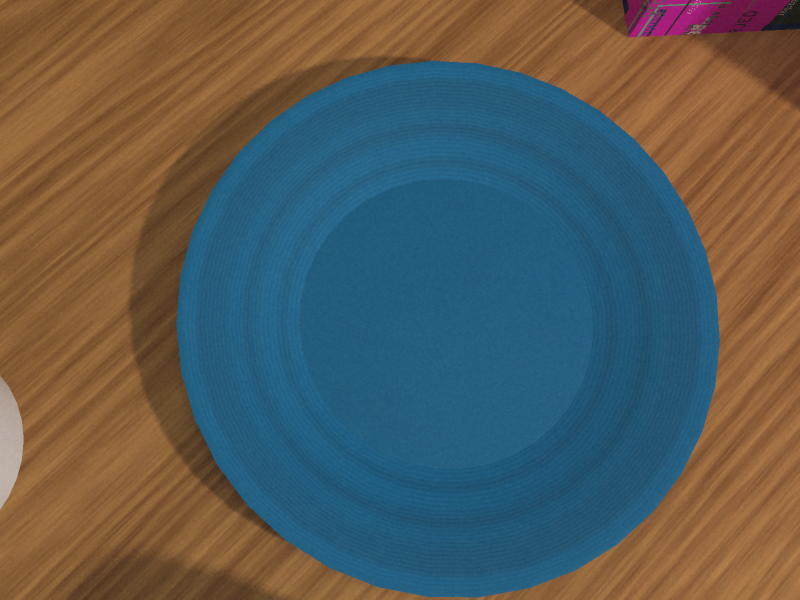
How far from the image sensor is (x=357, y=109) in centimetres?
33.5

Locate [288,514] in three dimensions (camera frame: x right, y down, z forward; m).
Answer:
(-0.042, 0.081, 0.294)

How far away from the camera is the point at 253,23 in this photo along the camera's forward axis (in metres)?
0.36

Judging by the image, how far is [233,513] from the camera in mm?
312

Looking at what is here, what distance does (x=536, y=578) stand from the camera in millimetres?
294

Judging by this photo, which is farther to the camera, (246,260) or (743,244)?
(743,244)

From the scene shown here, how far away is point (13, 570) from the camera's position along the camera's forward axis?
30.2 centimetres

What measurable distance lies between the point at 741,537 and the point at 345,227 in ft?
0.69

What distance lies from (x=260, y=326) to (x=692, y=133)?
218mm

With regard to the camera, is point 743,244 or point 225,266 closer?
point 225,266

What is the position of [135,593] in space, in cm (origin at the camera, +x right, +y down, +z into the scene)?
(-10.3, 11.4, 30.3)

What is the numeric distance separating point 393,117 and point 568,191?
83 millimetres

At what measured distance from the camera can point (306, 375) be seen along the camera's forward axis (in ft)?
1.06

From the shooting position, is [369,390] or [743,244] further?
[743,244]

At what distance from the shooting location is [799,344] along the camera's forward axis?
1.132ft

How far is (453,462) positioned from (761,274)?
164 mm

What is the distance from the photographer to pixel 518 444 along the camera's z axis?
0.32m

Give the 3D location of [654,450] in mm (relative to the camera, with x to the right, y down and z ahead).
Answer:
(102, 60, 312)

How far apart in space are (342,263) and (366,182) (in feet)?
0.12

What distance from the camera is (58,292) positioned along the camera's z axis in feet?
1.07

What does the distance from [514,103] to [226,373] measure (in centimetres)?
16.8
